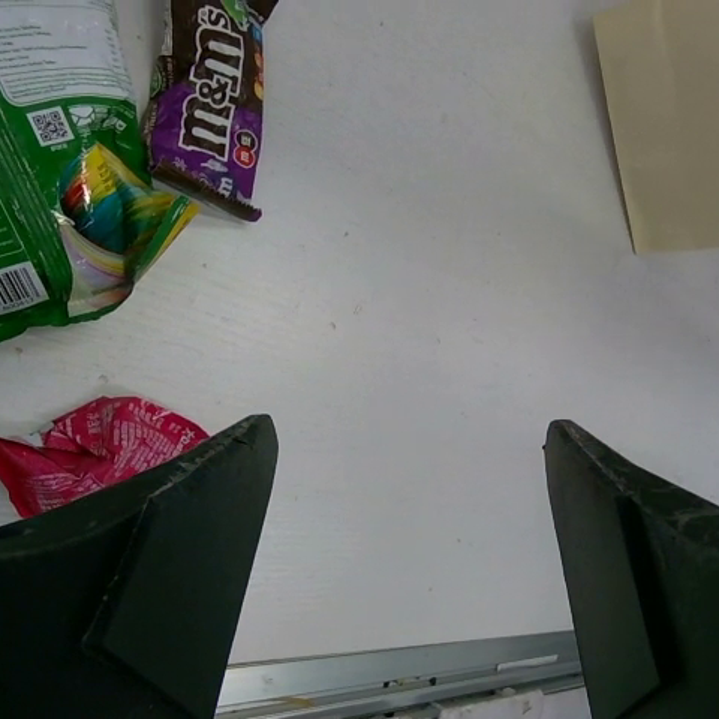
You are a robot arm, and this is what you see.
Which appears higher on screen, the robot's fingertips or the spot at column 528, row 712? the robot's fingertips
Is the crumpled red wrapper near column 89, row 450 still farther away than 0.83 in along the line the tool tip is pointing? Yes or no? yes
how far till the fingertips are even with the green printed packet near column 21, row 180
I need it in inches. ~4.2 in
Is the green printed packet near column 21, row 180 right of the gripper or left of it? left
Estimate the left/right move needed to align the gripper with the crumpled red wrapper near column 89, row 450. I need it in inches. 5.4 in left
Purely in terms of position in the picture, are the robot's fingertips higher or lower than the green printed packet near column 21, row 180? lower
